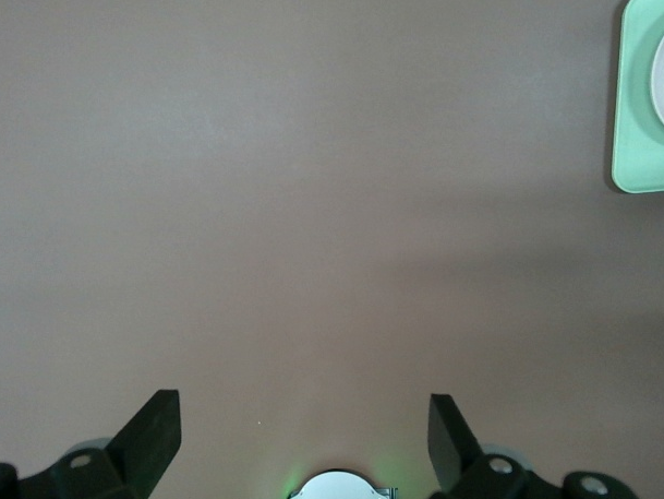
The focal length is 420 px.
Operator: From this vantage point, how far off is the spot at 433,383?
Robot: 0.676 meters or so.
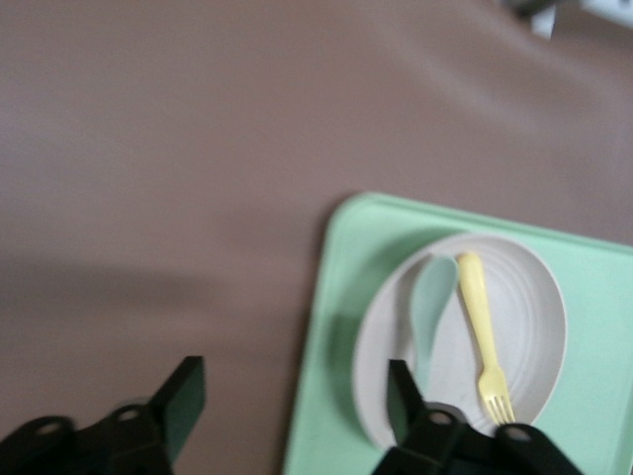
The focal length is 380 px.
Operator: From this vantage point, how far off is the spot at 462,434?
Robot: 0.107 meters or so.
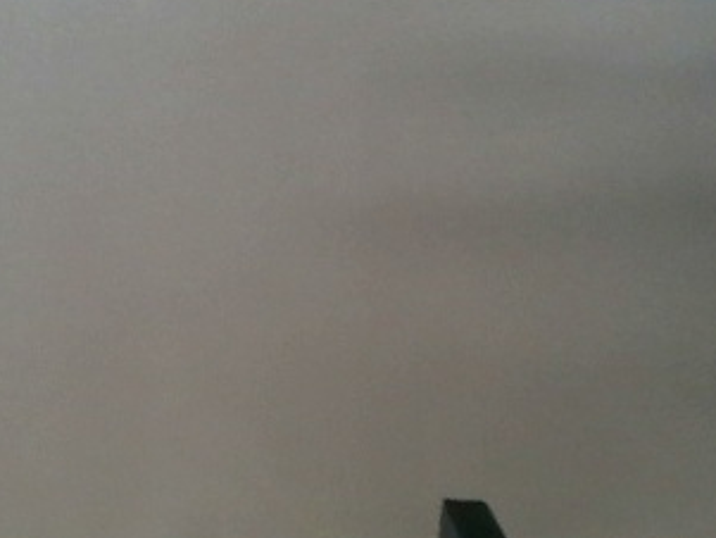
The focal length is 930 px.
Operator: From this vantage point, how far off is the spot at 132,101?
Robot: 0.603 meters or so.
